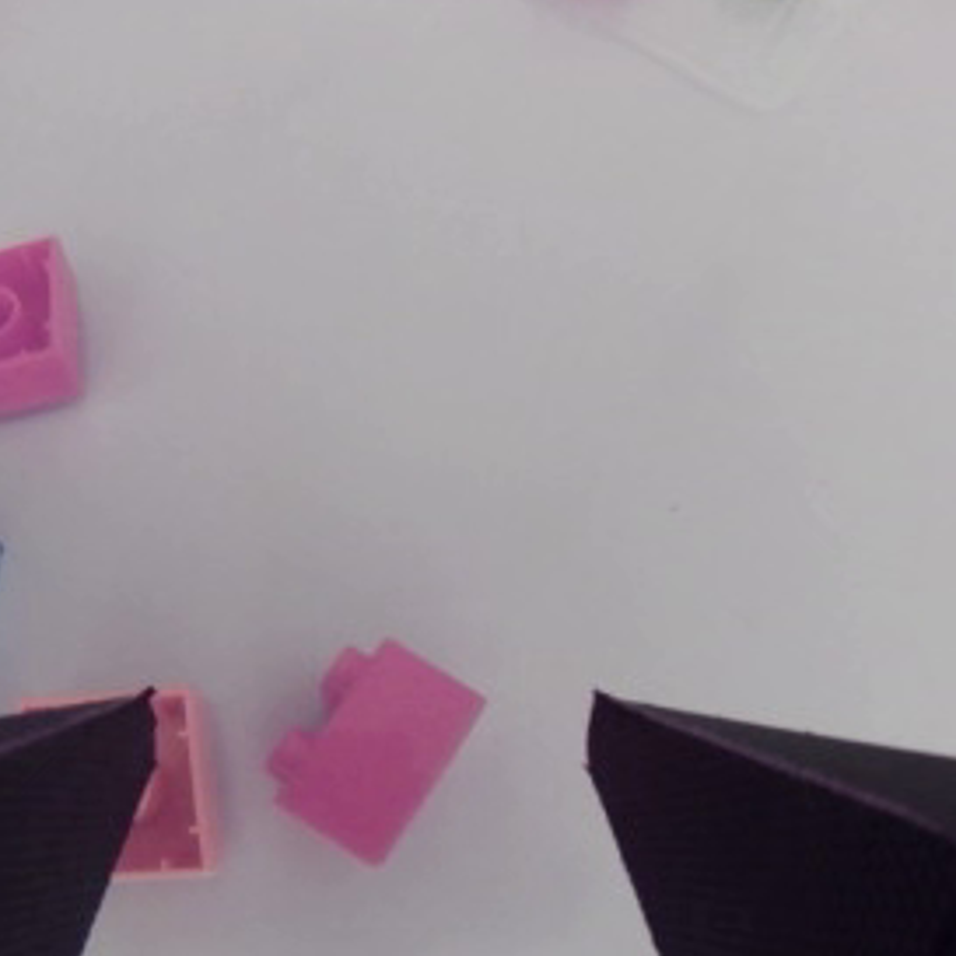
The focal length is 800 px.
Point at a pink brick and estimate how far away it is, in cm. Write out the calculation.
Location: (355, 772)
Edges: (316, 826), (425, 662)
Span in the image = √((425 − 316)² + (826 − 662)²) = 197 px
Actual span ≈ 3.0 cm
Distance = focal length × actual span ÷ span in the image = 800 × 3.0 ÷ 197 = 12.2 cm
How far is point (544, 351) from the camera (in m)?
0.177
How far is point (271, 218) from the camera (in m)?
0.187
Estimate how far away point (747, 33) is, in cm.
23.1
